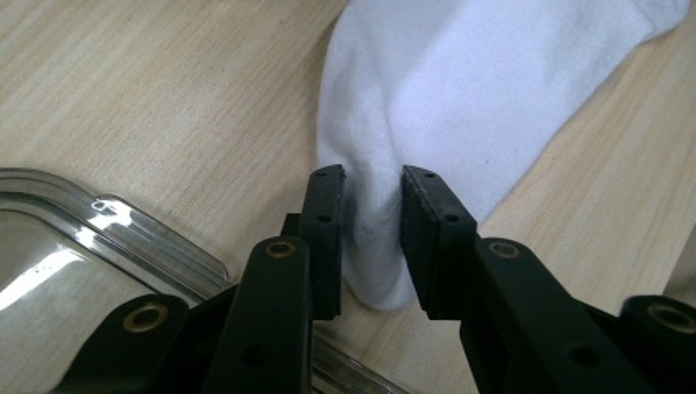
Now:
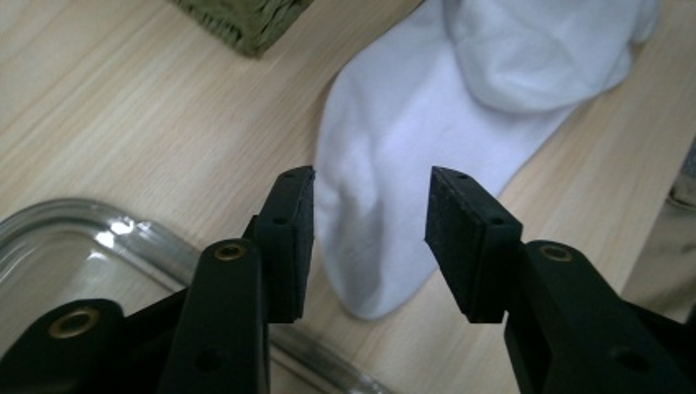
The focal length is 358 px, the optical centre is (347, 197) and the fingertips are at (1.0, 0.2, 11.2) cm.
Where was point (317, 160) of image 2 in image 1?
[319, 118]
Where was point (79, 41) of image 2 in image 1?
out of view
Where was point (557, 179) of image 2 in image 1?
[599, 142]
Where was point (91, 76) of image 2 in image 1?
[29, 13]
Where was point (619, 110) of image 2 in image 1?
[673, 59]
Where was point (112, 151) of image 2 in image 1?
[62, 110]
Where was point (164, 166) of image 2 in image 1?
[129, 129]
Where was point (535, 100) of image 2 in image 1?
[583, 41]
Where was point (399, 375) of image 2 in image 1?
[417, 373]
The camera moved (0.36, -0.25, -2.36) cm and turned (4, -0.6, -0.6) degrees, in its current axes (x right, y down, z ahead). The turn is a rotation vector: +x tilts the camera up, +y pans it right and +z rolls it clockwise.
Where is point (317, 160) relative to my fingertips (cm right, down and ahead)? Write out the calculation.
In image 1: (319, 118)
Lens distortion: small
With the camera's turn undone = (319, 118) rotated by (-4, 0.6, 0.6) degrees = (324, 144)
Shift in y = 144 − 160 = -16 px
Pixels from centre = 144 − 197 = -53 px
Depth = (focal length × move down − pixels from centre × move ahead) ÷ shift = (358 × (-0.25) − (-53) × (-2.36)) ÷ (-16) = (-89.5 − 125.08) ÷ (-16) = -214.58 ÷ (-16) = 13.4 cm
Right of the camera = (x − centre x) × depth ÷ focal length = (317 − 347) × 13.4 ÷ 358 = -1.1 cm
Down from the camera = (y − centre y) × depth ÷ focal length = (160 − 197) × 13.4 ÷ 358 = -1.4 cm
From the fingertips = (right, down, depth) − fingertips = (-1.1, -1.4, 13.4) − (1.0, 0.2, 11.2) = (-2.1, -1.6, 2.2) cm
Between the fingers? no
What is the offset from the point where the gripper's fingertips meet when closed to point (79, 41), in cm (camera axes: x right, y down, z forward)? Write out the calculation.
In image 1: out of view, so can't triangulate
Depth by eye ≈ 13.8 cm
Right of the camera ≈ -10.5 cm
Down from the camera ≈ -6.1 cm
From the fingertips = (right, down, depth) − fingertips = (-10.5, -6.1, 13.8) − (1.0, 0.2, 11.2) = (-11.5, -6.3, 2.6) cm
Between the fingers? no
